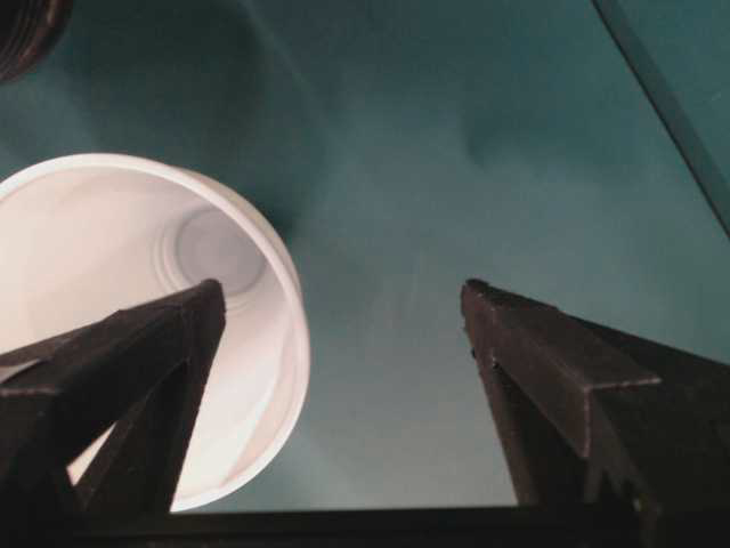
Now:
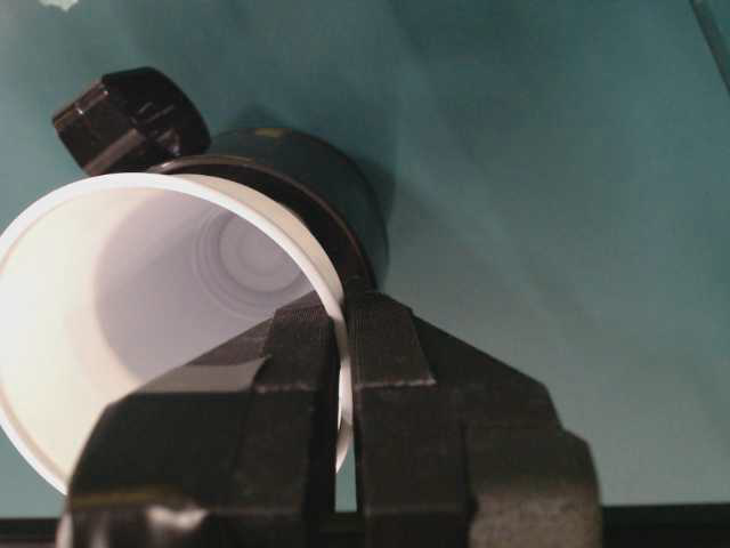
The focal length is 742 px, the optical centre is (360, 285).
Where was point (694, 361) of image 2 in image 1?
[459, 71]
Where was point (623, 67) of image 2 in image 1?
out of view
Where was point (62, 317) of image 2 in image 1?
out of view
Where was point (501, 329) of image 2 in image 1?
[234, 57]
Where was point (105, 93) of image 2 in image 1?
out of view
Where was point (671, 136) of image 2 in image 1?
out of view
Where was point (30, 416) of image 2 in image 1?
out of view
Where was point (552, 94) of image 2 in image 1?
out of view
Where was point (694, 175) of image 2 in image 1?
out of view
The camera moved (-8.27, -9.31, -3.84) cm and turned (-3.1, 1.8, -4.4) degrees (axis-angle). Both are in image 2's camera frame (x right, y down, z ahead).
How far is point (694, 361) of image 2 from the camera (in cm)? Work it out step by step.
Same point in image 1: (459, 71)
Lens distortion: small
Corrected for the turn = (459, 71) rotated by (3.1, -1.8, 4.4) degrees = (455, 35)
Parallax in y = 35 − 361 = -326 px
Pixels from centre = 35 − 285 = -250 px
Depth = (focal length × move down − pixels from centre × move ahead) / parallax = (742 × (-9.31) − (-250) × (-3.84)) / (-326) = (-6908.02 − 960) / (-326) = -7868.02 / (-326) = 24.1 cm
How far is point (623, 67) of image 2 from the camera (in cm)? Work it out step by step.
Same point in image 1: out of view, so can't triangulate
Estimated depth ≈ 21.2 cm
